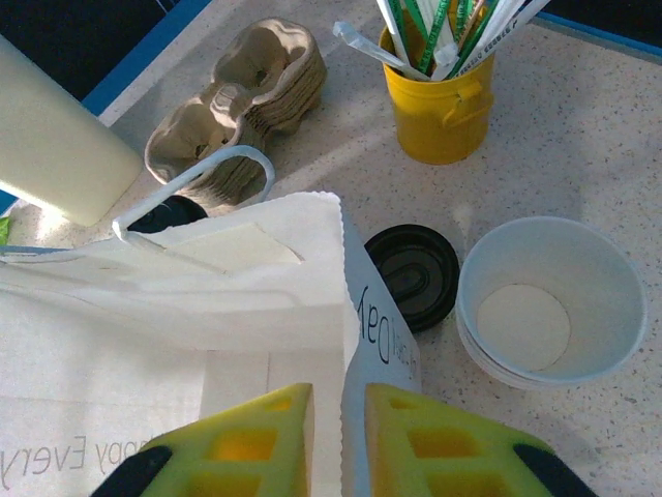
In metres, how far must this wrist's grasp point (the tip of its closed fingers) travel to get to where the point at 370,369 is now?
0.054

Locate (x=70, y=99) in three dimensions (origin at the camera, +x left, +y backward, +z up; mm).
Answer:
(282, -431, 164)

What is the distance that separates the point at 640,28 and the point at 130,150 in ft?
1.917

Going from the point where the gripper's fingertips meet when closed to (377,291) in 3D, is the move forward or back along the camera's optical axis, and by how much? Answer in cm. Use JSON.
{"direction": "forward", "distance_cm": 7.1}

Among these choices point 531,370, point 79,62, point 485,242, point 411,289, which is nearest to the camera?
point 485,242

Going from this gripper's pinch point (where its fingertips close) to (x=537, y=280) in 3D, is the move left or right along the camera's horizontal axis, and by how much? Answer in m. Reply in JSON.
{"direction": "right", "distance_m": 0.140}

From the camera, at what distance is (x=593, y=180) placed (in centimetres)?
36.0

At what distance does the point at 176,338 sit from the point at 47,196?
0.873ft

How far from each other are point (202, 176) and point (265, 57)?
17.0 centimetres

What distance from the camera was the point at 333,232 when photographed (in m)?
0.139

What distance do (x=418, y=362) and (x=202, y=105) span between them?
33.7 centimetres

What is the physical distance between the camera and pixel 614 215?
1.129ft

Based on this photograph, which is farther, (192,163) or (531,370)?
(192,163)

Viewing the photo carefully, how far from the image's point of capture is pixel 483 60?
0.988 ft

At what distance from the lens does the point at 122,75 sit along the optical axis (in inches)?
24.61

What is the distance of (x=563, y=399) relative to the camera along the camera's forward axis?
0.307 metres

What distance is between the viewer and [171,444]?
0.064 m

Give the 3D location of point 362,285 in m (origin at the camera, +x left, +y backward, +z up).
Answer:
(-0.010, -0.141, -0.011)

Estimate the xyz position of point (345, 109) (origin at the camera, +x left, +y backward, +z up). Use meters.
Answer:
(-0.016, -0.468, 0.166)

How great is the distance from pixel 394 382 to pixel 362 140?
323 mm

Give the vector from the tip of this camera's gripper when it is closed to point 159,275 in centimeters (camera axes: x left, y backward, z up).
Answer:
(8.2, -9.6, 2.4)

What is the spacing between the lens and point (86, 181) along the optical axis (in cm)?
47.6

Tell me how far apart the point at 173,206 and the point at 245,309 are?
6.12 inches

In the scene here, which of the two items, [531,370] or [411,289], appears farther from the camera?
[411,289]

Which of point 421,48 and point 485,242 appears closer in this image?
point 485,242

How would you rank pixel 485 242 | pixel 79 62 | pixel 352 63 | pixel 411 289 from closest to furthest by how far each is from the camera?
pixel 485 242 < pixel 411 289 < pixel 352 63 < pixel 79 62

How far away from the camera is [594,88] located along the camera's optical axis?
39.2 centimetres
